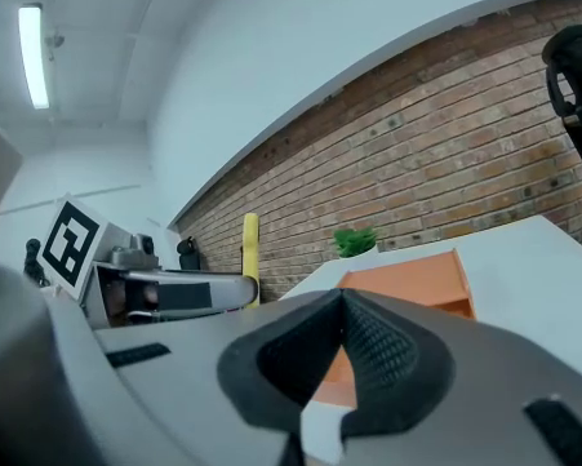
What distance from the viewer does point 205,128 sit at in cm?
131.4

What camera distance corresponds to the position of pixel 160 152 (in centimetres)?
231.4

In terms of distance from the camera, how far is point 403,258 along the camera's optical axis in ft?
1.794

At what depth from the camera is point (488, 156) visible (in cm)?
40.8

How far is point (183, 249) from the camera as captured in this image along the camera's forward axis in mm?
2446

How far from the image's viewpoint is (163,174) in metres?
2.387

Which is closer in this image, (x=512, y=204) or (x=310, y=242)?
(x=512, y=204)

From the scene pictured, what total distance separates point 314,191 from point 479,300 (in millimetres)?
835

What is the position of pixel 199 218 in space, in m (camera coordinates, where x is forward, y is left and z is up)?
(2.166, 1.013, 0.131)

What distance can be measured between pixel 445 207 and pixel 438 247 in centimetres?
19.6

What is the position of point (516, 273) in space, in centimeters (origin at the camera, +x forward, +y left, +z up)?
(21.8, -40.7, -10.4)

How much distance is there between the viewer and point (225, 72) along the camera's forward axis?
3.325 feet

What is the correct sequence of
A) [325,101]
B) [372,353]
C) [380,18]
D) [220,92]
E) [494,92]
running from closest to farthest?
1. [372,353]
2. [494,92]
3. [380,18]
4. [325,101]
5. [220,92]

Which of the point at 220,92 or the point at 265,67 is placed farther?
the point at 220,92

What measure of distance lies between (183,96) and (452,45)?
2065 millimetres

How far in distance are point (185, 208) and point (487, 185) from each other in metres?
2.472

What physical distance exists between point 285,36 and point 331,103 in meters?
0.410

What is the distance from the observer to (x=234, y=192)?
150.8 centimetres

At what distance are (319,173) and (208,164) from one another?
925 mm

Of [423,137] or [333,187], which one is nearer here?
[423,137]

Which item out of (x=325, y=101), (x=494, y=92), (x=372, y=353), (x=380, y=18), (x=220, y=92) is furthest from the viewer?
(x=220, y=92)

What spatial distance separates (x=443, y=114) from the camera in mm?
463

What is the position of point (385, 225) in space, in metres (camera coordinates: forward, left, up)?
(0.767, -0.397, 0.023)
